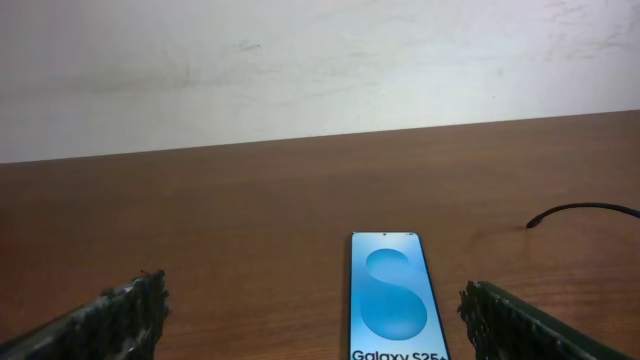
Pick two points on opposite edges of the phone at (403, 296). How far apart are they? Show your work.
True size ≈ 7.6 cm
Edge pixels: (350, 296), (434, 296)
Size in pixels = 434 - 350 = 84 px
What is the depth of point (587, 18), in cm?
57.1
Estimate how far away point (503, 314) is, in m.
0.080
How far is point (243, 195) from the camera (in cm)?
47.1
